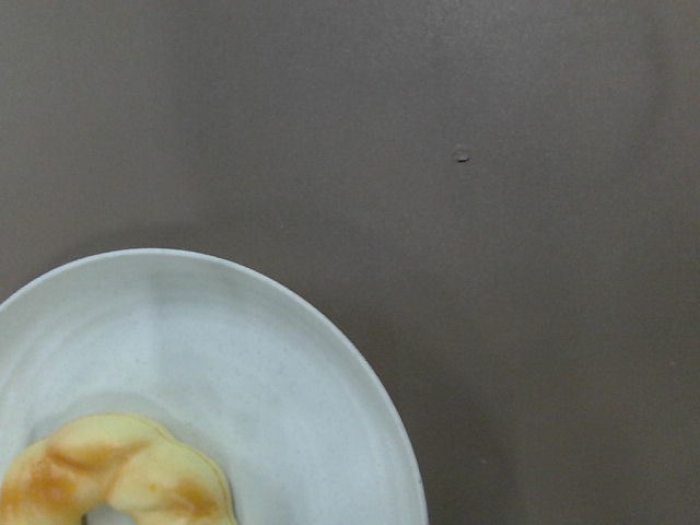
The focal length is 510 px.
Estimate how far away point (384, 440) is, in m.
0.18
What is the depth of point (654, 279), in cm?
18.4
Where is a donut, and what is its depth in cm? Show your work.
Location: (117, 459)
Edges: (10, 469), (219, 469)
Size in the image = 219 - 10 = 209 px
Physical size: about 7.5 cm
Depth = focal length * physical size / size in the image = 510 * 7.5 / 209 = 18.3 cm
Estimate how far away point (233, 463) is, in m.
0.20
